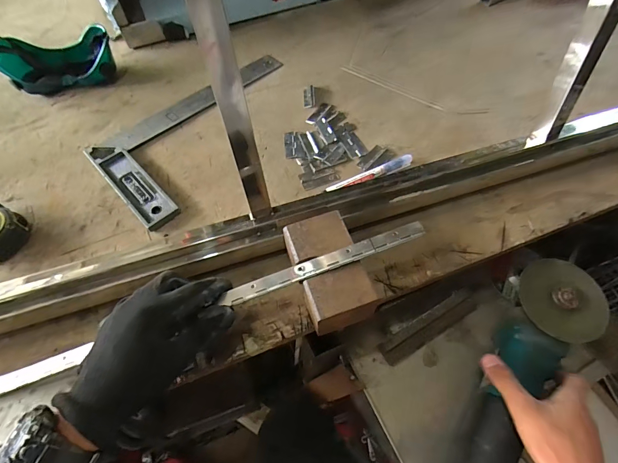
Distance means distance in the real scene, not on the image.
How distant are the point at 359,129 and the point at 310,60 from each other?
0.20 meters

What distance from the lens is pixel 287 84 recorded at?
0.60 meters

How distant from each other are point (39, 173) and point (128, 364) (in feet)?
1.25

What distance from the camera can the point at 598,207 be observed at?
0.44 metres

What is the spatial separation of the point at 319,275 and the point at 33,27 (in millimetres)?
820

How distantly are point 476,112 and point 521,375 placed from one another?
376mm

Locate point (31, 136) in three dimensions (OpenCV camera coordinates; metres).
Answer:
(-0.437, -0.150, 0.547)

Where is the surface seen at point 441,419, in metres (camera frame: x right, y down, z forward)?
(0.166, 0.234, 0.433)

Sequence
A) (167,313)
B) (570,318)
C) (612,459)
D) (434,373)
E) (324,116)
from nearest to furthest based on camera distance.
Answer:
1. (167,313)
2. (570,318)
3. (434,373)
4. (324,116)
5. (612,459)

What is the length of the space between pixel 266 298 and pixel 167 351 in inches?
4.90

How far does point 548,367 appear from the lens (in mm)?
406

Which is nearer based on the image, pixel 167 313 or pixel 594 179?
pixel 167 313

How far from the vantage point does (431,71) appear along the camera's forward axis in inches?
23.82

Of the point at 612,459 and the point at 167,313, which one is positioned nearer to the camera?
the point at 167,313

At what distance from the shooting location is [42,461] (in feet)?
0.78

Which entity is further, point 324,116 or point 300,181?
point 324,116

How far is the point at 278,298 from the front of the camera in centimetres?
39.5

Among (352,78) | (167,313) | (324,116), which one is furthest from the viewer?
(352,78)

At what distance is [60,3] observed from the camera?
0.77m

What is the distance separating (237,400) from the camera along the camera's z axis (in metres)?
0.90

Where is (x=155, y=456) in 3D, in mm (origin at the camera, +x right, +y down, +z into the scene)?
(-412, 606, 933)

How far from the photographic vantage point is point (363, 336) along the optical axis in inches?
18.85

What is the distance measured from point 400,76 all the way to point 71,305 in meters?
0.59
